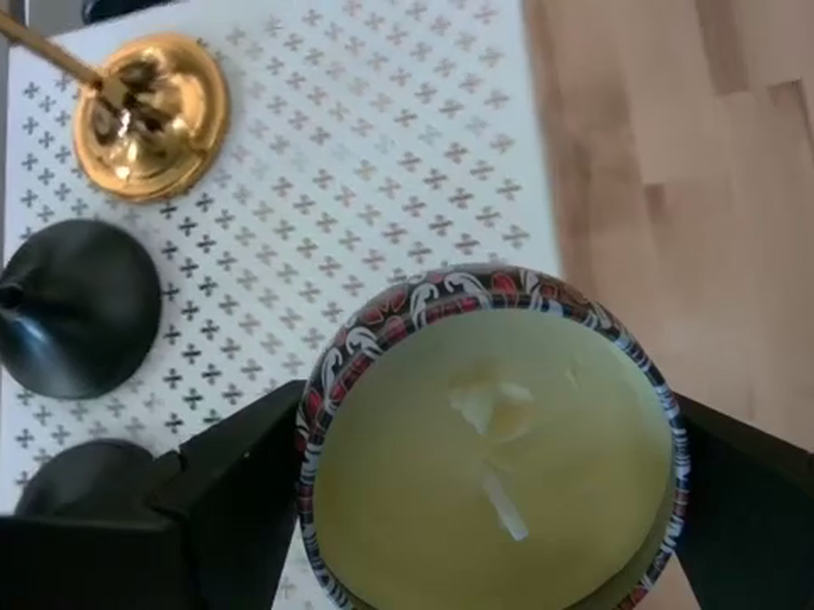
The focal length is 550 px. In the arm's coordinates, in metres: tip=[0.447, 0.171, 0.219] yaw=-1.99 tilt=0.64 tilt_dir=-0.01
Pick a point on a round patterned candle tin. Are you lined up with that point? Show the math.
Round patterned candle tin: pixel (492, 444)
Going straight down, the gripper lands at: (477, 406)
Offset right in the image ≈ 0.005 m
Offset up in the image ≈ -0.008 m
Image right, in the arm's axes = (cos(yaw), sin(yaw)) = (cos(-1.99), sin(-1.99)) = (-0.407, -0.913)
Image up, in the arm's axes = (-sin(yaw), cos(yaw)) = (0.913, -0.407)
Move = offset right × image right + offset up × image up = 0.005 × (-0.407, -0.913) + (-0.008) × (0.913, -0.407) = (-0.009, -0.001) m
New position = tip + move = (0.447, 0.171) + (-0.009, -0.001) = (0.438, 0.170) m
Distance to move = √((-0.009)² + (-0.001)²) = 0.009 m
Lined up (within 0.02 m)? 0.009 < 0.02, so yes
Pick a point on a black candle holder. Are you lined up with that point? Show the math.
Black candle holder: pixel (72, 309)
Going straight down, the gripper lands at: (477, 406)
Offset right in the image ≈ -0.146 m
Offset up in the image ≈ 0.037 m
Image right, in the arm's axes = (cos(yaw), sin(yaw)) = (cos(-1.99), sin(-1.99)) = (-0.407, -0.913)
Image up, in the arm's axes = (-sin(yaw), cos(yaw)) = (0.913, -0.407)
Move = offset right × image right + offset up × image up = -0.146 × (-0.407, -0.913) + 0.037 × (0.913, -0.407) = (0.093, 0.118) m
New position = tip + move = (0.447, 0.171) + (0.093, 0.118) = (0.540, 0.289) m
Distance to move = √(0.093² + 0.118²) = 0.150 m
Lined up (within 0.02 m)? 0.150 ≥ 0.02, so no
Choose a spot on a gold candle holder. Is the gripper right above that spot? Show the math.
Gold candle holder: pixel (150, 110)
Going straight down, the gripper lands at: (477, 406)
Offset right in the image ≈ -0.121 m
Offset up in the image ≈ 0.108 m
Image right, in the arm's axes = (cos(yaw), sin(yaw)) = (cos(-1.99), sin(-1.99)) = (-0.407, -0.913)
Image up, in the arm's axes = (-sin(yaw), cos(yaw)) = (0.913, -0.407)
Move = offset right × image right + offset up × image up = -0.121 × (-0.407, -0.913) + 0.108 × (0.913, -0.407) = (0.148, 0.067) m
New position = tip + move = (0.447, 0.171) + (0.148, 0.067) = (0.595, 0.238) m
Distance to move = √(0.148² + 0.067²) = 0.162 m
Lined up (within 0.02 m)? 0.162 ≥ 0.02, so no
